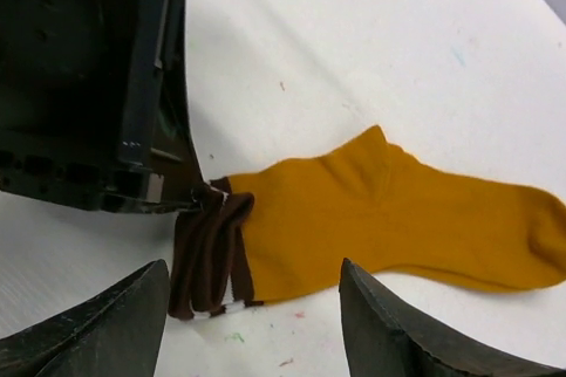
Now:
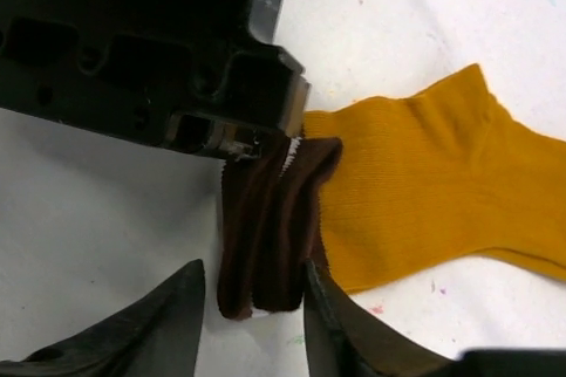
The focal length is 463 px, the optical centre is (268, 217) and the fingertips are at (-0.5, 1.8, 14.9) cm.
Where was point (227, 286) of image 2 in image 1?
[174, 297]
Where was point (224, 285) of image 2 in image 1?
[171, 296]
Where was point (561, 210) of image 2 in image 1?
[469, 232]
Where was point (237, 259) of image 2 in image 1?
[179, 278]
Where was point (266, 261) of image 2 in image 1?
[199, 279]
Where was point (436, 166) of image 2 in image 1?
[345, 205]
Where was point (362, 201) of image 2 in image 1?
[279, 235]
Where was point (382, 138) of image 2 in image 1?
[295, 188]
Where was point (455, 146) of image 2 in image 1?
[362, 189]
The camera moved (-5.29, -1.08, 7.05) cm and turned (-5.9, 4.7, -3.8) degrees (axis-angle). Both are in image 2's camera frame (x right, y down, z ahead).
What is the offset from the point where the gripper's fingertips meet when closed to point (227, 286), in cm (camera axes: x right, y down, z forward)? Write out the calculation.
Match in image 1: (174, 297)
Lens distortion: small
With the camera's turn undone = (174, 297) rotated by (5.9, -4.7, 3.8) degrees = (131, 242)
Shift in x = 131 - 227 = -96 px
Pixels from centre = 131 - 268 = -137 px
Depth = (focal length * move right - pixels from centre * move ahead) / shift = (463 * (-5.29) - (-137) * 7.05) / (-96) = (-2449.27 - (-965.85)) / (-96) = -1483.42 / (-96) = 15.5 cm
Right of the camera = (x - centre x) * depth / focal length = (227 - 268) * 15.5 / 463 = -1.4 cm
Down from the camera = (y - centre y) * depth / focal length = (286 - 217) * 15.5 / 463 = 2.3 cm
From the fingertips = (right, down, depth) - fingertips = (-1.4, 2.3, 15.5) - (-0.5, 1.8, 14.9) = (-0.9, 0.5, 0.6) cm
Is that point where the fingertips would close? yes
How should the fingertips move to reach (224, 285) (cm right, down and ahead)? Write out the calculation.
Match in image 1: (171, 296)
Lens distortion: small
With the camera's turn undone = (171, 296) rotated by (5.9, -4.7, 3.8) degrees = (128, 241)
Shift in x = 128 - 224 = -96 px
Pixels from centre = 128 - 268 = -140 px
Depth = (focal length * move right - pixels from centre * move ahead) / shift = (463 * (-5.29) - (-140) * 7.05) / (-96) = (-2449.27 - (-987)) / (-96) = -1462.27 / (-96) = 15.2 cm
Right of the camera = (x - centre x) * depth / focal length = (224 - 268) * 15.2 / 463 = -1.4 cm
Down from the camera = (y - centre y) * depth / focal length = (285 - 217) * 15.2 / 463 = 2.2 cm
From the fingertips = (right, down, depth) - fingertips = (-1.4, 2.2, 15.2) - (-0.5, 1.8, 14.9) = (-0.9, 0.4, 0.3) cm
Is that point where the fingertips would close? yes
